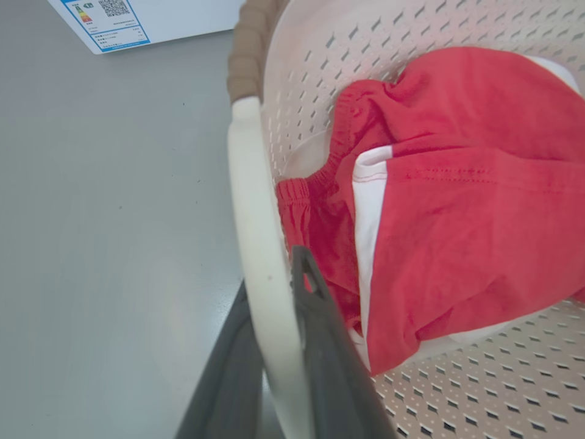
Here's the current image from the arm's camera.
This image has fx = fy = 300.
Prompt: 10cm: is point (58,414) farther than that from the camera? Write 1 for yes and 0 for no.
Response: 1

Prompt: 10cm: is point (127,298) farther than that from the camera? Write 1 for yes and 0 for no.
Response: 1

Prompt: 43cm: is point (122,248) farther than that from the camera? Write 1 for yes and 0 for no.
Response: 0

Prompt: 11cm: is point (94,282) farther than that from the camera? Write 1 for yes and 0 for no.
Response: 1

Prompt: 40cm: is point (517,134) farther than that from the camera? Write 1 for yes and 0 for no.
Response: 0

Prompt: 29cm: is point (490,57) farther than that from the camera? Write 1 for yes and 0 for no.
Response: 0

